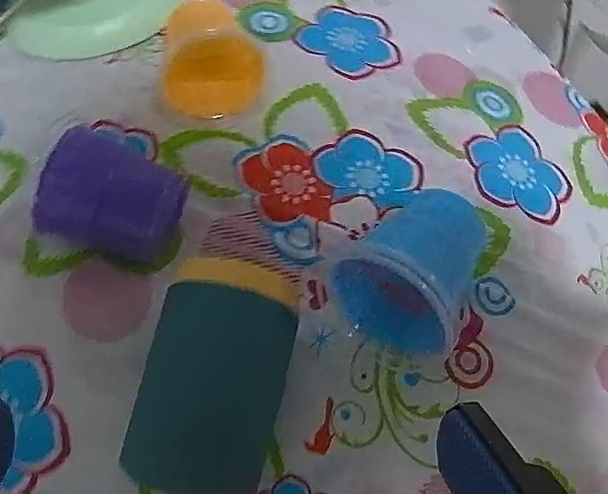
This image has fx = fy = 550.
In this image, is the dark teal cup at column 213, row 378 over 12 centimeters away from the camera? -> Yes
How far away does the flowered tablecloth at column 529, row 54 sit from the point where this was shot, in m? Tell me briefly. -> The flowered tablecloth at column 529, row 54 is at a depth of 0.449 meters.
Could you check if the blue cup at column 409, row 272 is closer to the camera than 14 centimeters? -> No
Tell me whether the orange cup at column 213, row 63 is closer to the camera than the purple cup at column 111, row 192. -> No
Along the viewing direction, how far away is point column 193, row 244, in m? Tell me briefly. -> Point column 193, row 244 lies at roughly 0.325 meters from the camera.
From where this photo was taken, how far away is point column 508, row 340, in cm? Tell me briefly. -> From where the picture was taken, point column 508, row 340 is about 31.0 centimeters away.
